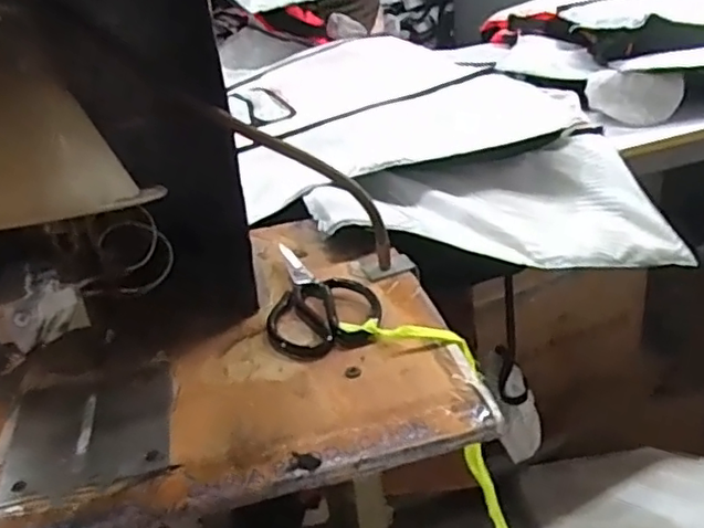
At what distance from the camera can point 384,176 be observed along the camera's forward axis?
858mm

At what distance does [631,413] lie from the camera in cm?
132.7

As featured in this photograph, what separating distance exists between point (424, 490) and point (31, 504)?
82.3cm

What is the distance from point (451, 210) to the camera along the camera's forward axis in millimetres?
869

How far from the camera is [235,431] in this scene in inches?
21.45

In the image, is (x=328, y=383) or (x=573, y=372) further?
(x=573, y=372)

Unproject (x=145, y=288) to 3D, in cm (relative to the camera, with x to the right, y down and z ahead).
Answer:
(-19.0, 2.3, 63.7)

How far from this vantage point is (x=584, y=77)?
107.1cm

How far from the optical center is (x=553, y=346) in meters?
1.20

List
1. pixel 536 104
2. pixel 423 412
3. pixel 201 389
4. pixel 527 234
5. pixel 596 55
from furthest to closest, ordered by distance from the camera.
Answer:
pixel 596 55, pixel 536 104, pixel 527 234, pixel 201 389, pixel 423 412

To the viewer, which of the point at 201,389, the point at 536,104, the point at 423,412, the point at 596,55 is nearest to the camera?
the point at 423,412

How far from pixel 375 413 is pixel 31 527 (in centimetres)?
25.8

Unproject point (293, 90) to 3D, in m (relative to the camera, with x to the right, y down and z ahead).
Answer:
(-0.104, -0.308, 1.227)

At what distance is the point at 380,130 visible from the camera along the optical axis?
97.5cm

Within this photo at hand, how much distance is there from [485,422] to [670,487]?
0.72 meters

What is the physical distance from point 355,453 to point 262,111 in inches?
31.76

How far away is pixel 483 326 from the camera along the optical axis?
117.1 cm

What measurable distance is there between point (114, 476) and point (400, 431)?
0.21m

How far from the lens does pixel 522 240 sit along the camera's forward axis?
0.87 metres

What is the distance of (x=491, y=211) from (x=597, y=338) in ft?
1.62

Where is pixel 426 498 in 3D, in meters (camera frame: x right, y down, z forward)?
(0.129, 0.409, 1.206)

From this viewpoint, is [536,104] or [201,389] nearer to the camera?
[201,389]
